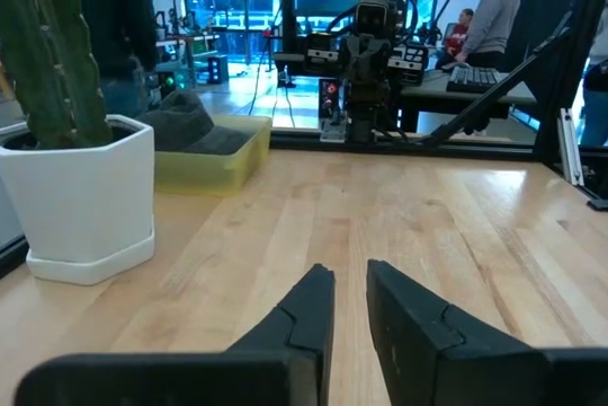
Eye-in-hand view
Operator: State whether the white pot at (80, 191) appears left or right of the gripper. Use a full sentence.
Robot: Relative to the gripper, the white pot at (80, 191) is on the left.
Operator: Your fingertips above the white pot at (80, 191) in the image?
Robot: No.
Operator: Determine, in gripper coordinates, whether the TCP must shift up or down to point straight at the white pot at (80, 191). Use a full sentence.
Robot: To aim directly at the white pot at (80, 191), the end effector must shift, in its own frame, down.
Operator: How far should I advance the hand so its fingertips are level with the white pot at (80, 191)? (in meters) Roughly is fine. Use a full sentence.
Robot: The forward offset of the white pot at (80, 191) from the gripper's fingertips along the approach axis is 0.21 m.
